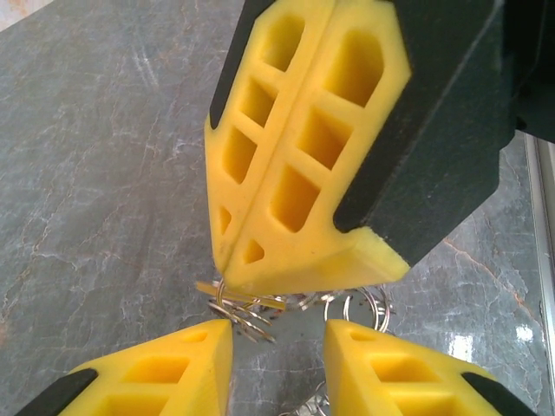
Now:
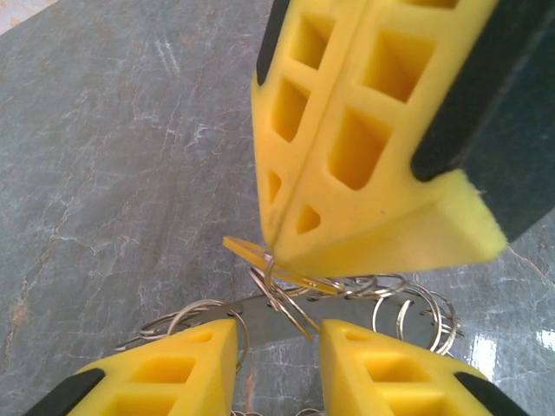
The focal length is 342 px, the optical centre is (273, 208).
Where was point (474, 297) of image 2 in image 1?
[435, 301]
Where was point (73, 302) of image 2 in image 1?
[55, 318]
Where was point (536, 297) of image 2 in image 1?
[489, 299]
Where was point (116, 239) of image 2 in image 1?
[98, 255]
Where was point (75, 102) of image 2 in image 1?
[53, 118]
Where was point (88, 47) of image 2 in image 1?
[65, 61]
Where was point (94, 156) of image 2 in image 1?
[74, 172]
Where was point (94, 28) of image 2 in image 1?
[71, 42]
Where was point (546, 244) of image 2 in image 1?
[499, 250]
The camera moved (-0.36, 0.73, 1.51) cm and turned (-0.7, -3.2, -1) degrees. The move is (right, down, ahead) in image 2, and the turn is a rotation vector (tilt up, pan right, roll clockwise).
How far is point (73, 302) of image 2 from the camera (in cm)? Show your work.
Same point in image 1: (55, 318)
Lens distortion: small
Corrected for the turn = (55, 318) rotated by (0.7, 3.2, 1) degrees = (80, 306)
Parallax in x = 80 - 73 = 7 px, too small to triangulate
Depth by eye: about 23.7 cm
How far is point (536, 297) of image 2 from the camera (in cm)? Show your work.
Same point in image 1: (489, 299)
Lens distortion: small
Corrected for the turn = (489, 299) rotated by (0.7, 3.2, 1) degrees = (514, 302)
Parallax in x = 514 - 536 = -22 px
Pixels from centre = 514 - 273 = 241 px
Depth = (focal length * move right - pixels from centre * move ahead) / parallax = (342 * (-0.36) - 241 * 1.51) / (-22) = (-123.12 - 363.91) / (-22) = -487.03 / (-22) = 22.1 cm
